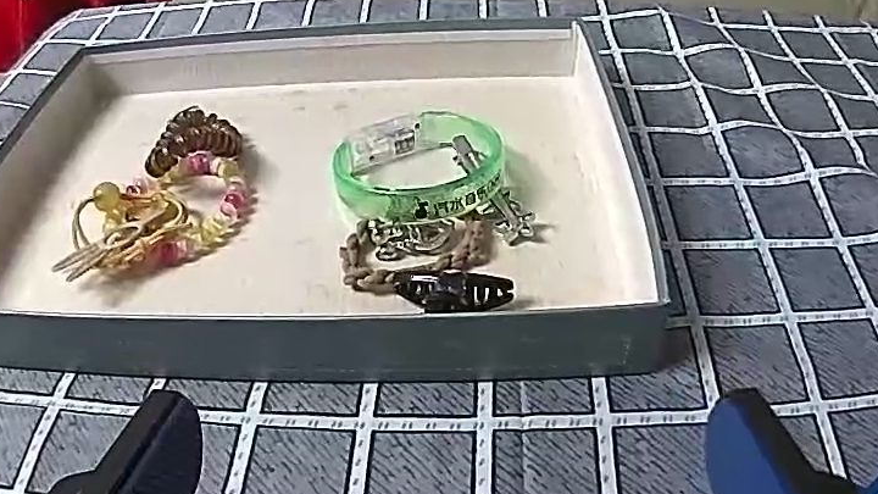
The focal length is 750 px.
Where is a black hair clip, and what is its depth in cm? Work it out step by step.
Pixel: (473, 287)
Edges: (396, 293), (513, 293)
Apparent size = 513 - 396 = 117 px
Real size ≈ 4.3 cm
Distance from the camera = focal length × real size / apparent size = 750 × 4.3 / 117 = 27.6 cm
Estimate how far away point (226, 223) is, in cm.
31.0
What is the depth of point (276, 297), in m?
0.28
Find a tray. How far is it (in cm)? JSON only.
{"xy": [142, 337], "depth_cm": 23.8}
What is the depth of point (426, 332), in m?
0.23
